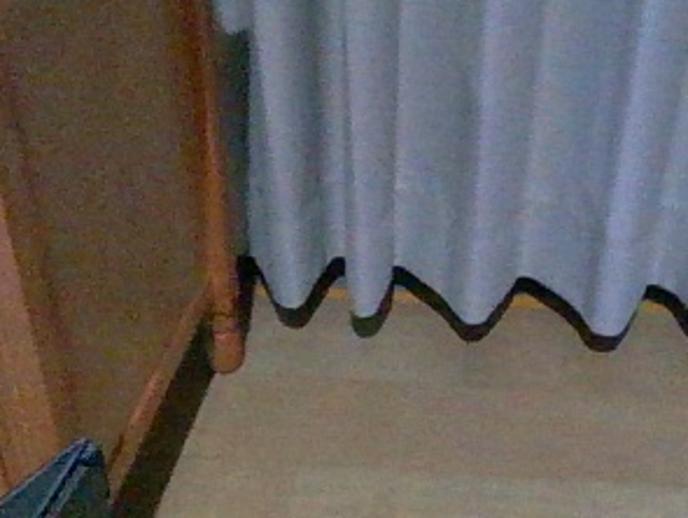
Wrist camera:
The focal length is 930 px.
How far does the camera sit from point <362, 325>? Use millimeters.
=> Approximately 1056 millimeters
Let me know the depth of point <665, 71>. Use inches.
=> Approximately 32.9 inches
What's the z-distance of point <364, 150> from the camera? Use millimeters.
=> Approximately 933 millimeters
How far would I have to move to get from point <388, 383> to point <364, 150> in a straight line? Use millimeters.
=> Approximately 242 millimeters
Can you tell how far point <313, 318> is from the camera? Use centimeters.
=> Approximately 107.5 centimeters
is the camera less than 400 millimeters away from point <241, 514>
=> No
